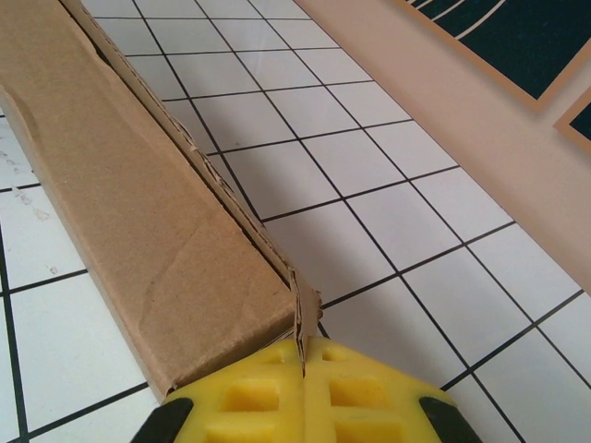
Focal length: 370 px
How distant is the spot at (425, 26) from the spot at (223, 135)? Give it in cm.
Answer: Around 31.7 centimetres
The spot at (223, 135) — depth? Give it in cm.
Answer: Around 41.2 centimetres
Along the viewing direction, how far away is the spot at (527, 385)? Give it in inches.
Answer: Around 12.1 inches
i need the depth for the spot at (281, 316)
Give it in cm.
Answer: Around 11.3 centimetres
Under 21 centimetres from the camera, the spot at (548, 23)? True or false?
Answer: False
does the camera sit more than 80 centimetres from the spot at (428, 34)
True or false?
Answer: False
